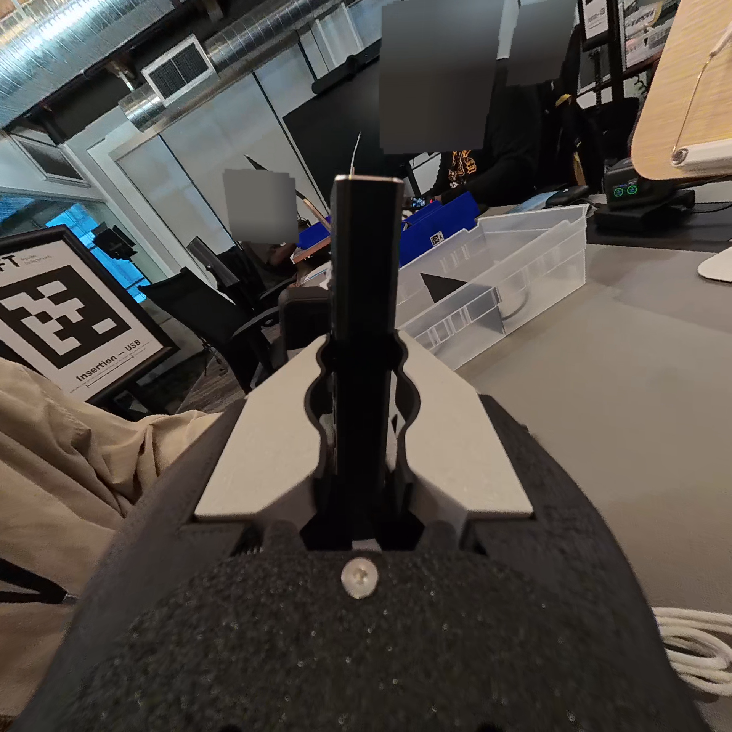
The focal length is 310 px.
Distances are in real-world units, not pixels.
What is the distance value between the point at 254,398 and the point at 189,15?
17.777ft

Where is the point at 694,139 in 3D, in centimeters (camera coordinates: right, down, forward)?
(29.0, -20.0, 27.2)

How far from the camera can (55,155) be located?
355.9cm

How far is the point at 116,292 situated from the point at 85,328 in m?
0.105

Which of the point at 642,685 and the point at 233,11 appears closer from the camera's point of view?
the point at 642,685

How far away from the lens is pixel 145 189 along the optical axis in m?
4.360

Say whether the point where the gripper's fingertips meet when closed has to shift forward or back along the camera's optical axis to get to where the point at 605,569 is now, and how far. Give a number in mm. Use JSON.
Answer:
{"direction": "back", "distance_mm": 98}

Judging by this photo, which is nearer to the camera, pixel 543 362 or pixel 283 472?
pixel 283 472

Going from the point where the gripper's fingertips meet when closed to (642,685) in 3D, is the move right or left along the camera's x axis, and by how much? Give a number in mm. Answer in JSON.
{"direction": "right", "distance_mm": 39}

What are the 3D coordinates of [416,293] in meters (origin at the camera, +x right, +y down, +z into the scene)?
(0.092, -0.131, 0.556)

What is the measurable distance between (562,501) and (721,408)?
265 mm

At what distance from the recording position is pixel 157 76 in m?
3.295

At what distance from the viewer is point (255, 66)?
397.9 cm

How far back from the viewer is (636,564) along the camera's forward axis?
178 millimetres

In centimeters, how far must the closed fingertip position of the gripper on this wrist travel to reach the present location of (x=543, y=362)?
27.4

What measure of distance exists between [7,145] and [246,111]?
258.0 cm

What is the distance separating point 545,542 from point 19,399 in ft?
1.475

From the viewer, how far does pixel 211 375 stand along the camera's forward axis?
387.5 cm

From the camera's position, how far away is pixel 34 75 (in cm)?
233.4

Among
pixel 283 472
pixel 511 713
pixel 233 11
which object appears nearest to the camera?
pixel 511 713

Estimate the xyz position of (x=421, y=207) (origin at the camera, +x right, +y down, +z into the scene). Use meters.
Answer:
(0.214, -0.606, 1.176)

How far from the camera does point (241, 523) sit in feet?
0.202

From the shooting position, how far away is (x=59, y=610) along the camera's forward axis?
9.54 inches

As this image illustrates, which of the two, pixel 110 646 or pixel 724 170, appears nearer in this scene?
pixel 110 646

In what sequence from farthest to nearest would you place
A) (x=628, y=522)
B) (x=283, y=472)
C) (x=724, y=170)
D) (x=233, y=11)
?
(x=233, y=11) > (x=724, y=170) > (x=628, y=522) > (x=283, y=472)

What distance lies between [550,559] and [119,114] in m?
5.764

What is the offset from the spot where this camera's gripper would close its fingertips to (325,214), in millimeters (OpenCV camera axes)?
(-617, -2269, 4476)
